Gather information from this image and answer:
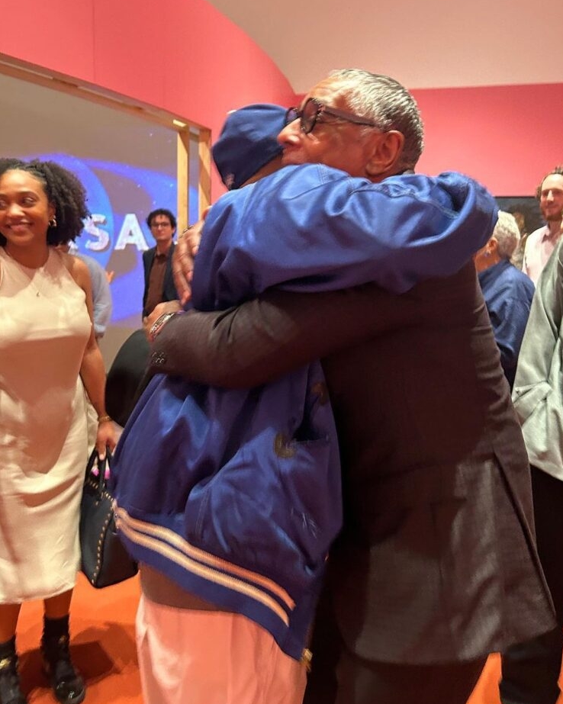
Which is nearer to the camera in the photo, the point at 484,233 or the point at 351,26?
the point at 484,233

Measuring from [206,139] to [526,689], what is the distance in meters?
4.40

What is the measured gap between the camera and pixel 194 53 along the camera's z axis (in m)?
4.81

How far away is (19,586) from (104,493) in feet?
1.21

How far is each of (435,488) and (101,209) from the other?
228 inches

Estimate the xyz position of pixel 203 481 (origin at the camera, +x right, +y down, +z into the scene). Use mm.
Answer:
(-102, 170, 860)

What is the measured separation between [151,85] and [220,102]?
1.03 m

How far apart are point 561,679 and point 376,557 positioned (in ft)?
6.05

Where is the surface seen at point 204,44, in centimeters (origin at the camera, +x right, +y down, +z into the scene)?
(-58, -233, 494)

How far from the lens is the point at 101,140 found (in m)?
6.20

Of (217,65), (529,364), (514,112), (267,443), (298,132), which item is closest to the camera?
(267,443)

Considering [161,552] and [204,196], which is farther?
[204,196]

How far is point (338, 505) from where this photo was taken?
892 mm

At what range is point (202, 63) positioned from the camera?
4.91 metres

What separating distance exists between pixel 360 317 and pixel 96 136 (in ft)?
19.6

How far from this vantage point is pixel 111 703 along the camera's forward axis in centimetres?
214

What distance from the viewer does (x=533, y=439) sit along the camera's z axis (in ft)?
5.67

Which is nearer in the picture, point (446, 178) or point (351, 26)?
point (446, 178)

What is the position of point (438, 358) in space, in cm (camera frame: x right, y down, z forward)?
(22, 1, 91)

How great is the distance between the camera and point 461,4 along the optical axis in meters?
6.50

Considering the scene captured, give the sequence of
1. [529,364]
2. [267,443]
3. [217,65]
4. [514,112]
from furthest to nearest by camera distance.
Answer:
[514,112] → [217,65] → [529,364] → [267,443]

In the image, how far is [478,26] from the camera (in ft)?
21.4

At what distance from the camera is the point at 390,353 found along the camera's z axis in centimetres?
90
